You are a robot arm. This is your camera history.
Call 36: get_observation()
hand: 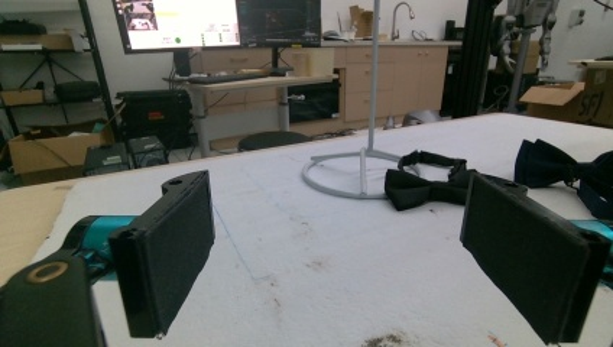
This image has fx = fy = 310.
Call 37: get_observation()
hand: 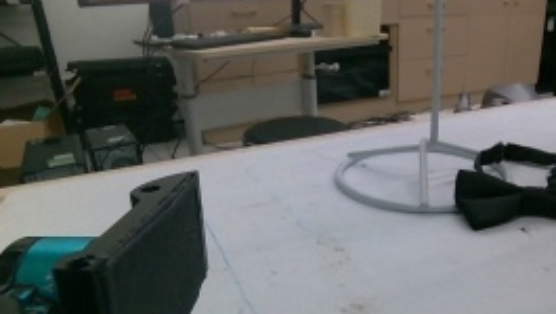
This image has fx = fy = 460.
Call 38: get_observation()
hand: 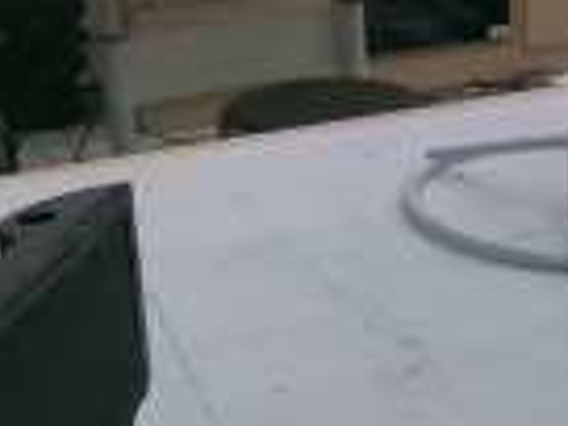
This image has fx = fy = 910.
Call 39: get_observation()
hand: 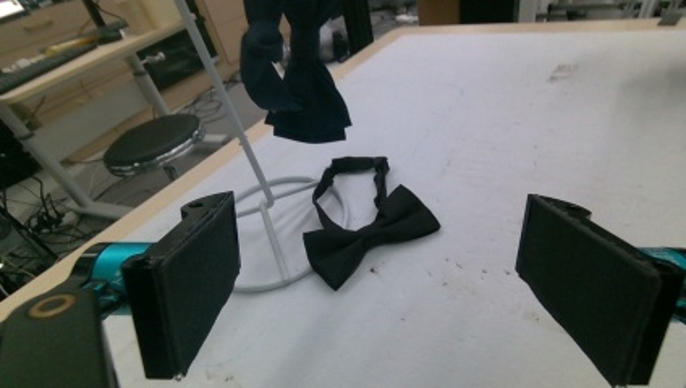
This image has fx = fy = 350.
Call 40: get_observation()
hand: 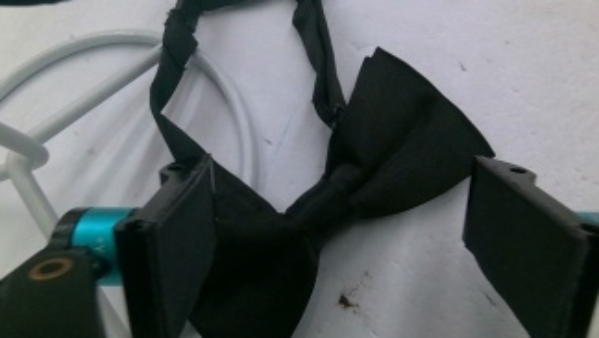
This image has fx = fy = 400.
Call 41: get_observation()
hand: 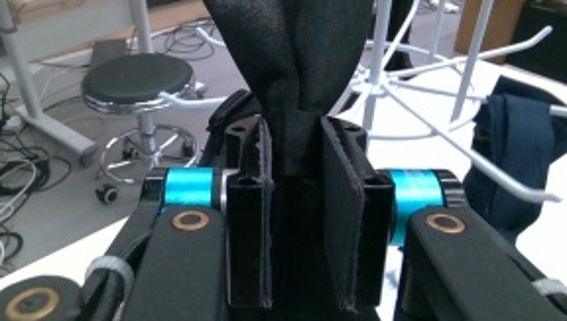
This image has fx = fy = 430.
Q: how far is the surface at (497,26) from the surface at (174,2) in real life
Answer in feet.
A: 6 ft
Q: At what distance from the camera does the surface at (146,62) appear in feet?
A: 4 ft
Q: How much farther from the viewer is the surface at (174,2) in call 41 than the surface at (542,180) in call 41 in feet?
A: 8 ft
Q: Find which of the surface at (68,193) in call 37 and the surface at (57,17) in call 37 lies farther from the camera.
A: the surface at (57,17) in call 37
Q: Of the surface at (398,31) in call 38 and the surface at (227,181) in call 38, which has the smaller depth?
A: the surface at (227,181) in call 38
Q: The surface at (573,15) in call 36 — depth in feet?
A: 11 ft
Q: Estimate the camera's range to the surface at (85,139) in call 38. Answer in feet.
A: 9 ft
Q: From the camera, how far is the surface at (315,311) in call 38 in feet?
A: 1 ft
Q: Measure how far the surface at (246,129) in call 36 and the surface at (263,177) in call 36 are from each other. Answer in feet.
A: 6 ft
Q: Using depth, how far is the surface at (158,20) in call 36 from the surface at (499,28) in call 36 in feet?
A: 10 ft
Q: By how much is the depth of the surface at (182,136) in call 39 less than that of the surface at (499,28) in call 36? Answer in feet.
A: 6 ft
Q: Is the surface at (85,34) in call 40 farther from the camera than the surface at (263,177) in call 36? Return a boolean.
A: false
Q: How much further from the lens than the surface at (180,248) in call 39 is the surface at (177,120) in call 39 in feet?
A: 4 ft
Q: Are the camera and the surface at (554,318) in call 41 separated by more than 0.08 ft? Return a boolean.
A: true
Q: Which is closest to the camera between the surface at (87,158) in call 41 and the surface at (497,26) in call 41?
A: the surface at (87,158) in call 41
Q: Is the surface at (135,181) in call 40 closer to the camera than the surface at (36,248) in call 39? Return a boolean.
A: true
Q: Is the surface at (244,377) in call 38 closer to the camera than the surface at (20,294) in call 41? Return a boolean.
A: false
